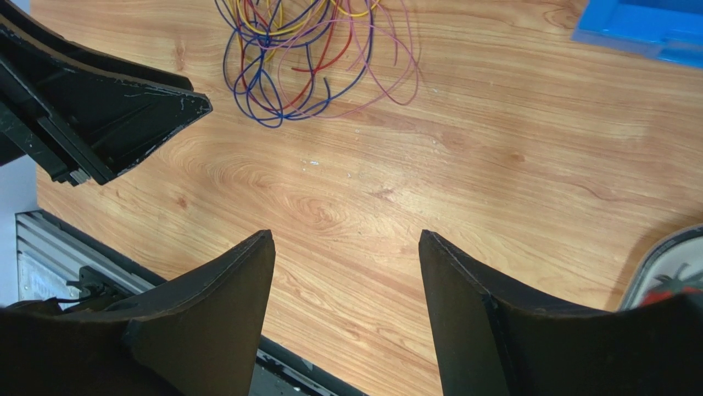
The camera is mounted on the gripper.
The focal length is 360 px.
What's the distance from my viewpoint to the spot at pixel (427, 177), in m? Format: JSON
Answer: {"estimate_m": 0.295}
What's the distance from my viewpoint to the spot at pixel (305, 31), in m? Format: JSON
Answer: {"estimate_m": 0.324}
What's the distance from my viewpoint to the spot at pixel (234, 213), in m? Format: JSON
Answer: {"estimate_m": 0.398}
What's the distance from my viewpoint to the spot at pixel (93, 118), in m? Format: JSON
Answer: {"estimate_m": 0.202}
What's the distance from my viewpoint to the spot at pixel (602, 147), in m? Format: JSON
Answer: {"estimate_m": 0.238}
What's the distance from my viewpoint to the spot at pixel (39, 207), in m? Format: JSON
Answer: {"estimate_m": 0.646}
